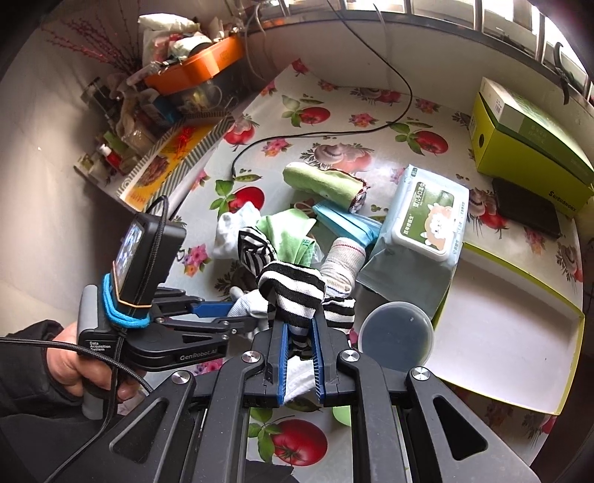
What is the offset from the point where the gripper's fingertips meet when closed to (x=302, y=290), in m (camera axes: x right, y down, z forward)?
(0.002, -0.017, -0.013)

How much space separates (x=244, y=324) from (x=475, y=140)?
480 mm

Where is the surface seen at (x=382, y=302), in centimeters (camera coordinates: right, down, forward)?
(10.0, 5.8, 24.7)

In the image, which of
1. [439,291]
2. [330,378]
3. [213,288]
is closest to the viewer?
[330,378]

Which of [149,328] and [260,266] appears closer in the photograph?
[149,328]

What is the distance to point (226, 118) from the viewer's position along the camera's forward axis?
0.474 m

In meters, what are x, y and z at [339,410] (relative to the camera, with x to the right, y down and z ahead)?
(0.036, 0.136, 0.159)

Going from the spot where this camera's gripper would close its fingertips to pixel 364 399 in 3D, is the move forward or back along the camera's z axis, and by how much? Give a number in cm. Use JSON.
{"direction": "back", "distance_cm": 7.5}

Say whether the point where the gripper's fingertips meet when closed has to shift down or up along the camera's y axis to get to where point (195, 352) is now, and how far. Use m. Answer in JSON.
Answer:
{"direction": "down", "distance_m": 0.036}

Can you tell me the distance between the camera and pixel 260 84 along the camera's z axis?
0.519m

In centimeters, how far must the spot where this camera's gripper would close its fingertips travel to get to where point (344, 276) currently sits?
11.1

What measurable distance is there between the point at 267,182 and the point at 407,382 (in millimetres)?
355

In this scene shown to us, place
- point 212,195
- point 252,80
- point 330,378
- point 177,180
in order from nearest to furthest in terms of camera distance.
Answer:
point 330,378, point 212,195, point 177,180, point 252,80

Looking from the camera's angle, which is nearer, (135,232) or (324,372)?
(324,372)

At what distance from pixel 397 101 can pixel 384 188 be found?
0.279 m

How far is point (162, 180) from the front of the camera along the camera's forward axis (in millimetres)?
473

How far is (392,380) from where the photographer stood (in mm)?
67

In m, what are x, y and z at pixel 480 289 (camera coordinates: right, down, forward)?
(0.230, 0.046, 0.214)

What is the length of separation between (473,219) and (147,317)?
39.3 cm

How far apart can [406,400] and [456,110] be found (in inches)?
22.28

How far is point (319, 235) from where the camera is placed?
305 millimetres

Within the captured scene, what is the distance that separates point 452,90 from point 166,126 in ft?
2.606

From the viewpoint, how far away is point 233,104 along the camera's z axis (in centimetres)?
53.5

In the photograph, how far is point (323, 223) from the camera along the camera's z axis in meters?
0.291

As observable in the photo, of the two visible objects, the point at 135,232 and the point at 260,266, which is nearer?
the point at 135,232

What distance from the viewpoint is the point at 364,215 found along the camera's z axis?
0.299 meters

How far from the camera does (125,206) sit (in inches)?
19.11
